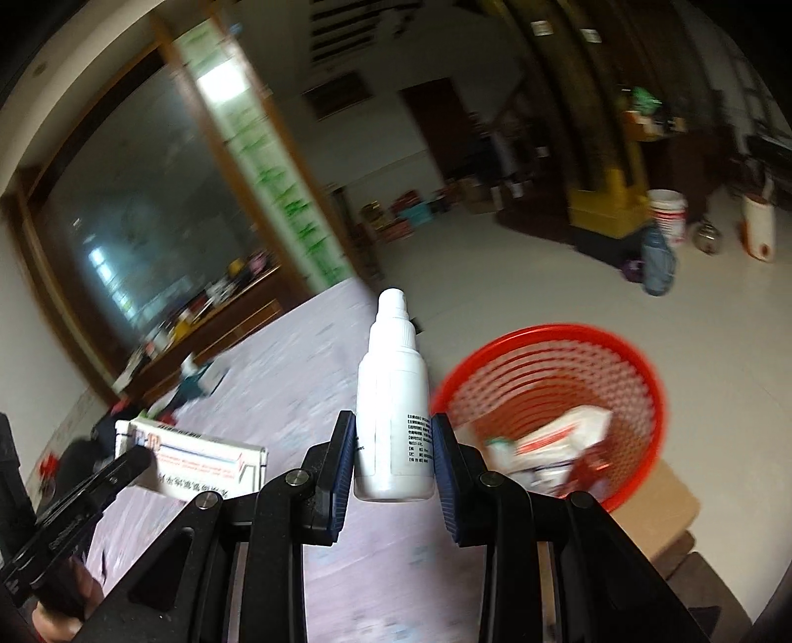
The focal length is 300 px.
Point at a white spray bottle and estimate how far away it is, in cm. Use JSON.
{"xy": [393, 395], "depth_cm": 11.1}
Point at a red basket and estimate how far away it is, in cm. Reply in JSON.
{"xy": [559, 376], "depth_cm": 29.0}
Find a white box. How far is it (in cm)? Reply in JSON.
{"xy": [198, 457], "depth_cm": 17.1}
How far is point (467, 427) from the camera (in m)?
0.282
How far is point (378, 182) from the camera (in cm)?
415.6
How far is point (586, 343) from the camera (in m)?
0.261
